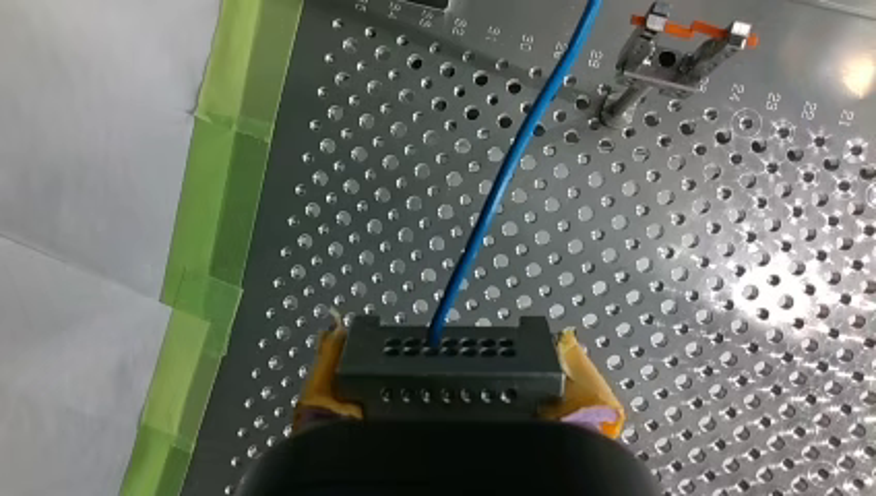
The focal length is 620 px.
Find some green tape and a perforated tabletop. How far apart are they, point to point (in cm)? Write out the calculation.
Green tape: at (222, 156), depth ≈ 38.6 cm
Perforated tabletop: at (724, 311), depth ≈ 35.9 cm
Difference across the image ≈ 31.3 cm
Depth difference = 38.6 - 35.9 = 2.7 cm
Total distance = √(difference across the image² + depth difference²) = √(31.3² + 2.7²) = 31.4 cm
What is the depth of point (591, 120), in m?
0.36
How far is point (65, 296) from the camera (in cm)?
41.0
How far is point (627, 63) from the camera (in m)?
0.23
